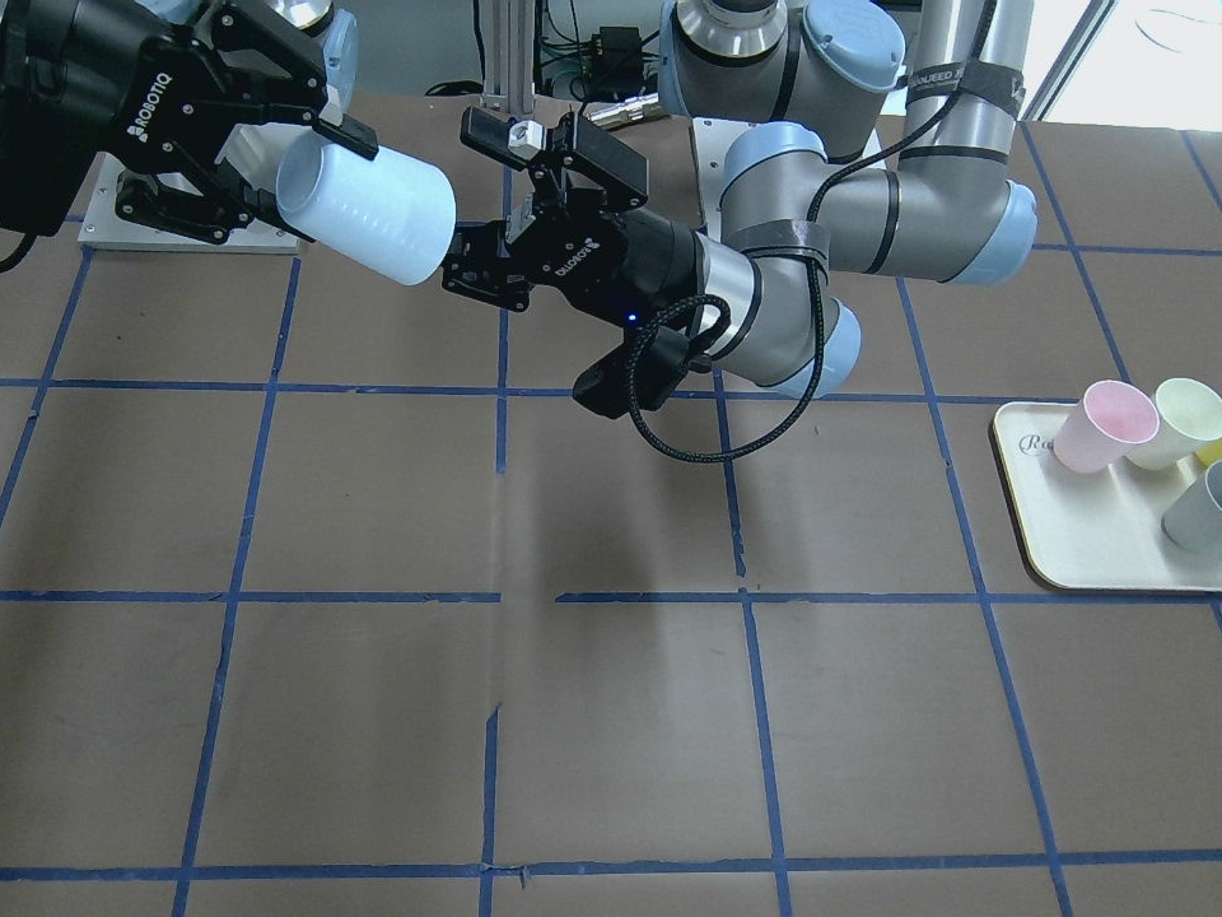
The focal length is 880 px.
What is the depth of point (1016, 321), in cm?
104.9
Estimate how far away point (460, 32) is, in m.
2.31
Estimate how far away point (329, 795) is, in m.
0.76
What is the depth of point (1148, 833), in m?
0.77
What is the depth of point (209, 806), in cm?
74.6
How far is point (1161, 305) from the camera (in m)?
1.08
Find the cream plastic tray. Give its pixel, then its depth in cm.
(1101, 529), 91.4 cm
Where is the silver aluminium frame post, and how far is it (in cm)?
(509, 45), 110.9 cm
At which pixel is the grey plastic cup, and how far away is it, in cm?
(1220, 508), 85.8 cm
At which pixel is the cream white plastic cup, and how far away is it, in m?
(1190, 415), 0.931 m
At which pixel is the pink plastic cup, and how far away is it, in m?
(1110, 419), 0.935 m
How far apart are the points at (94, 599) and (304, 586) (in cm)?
19.4
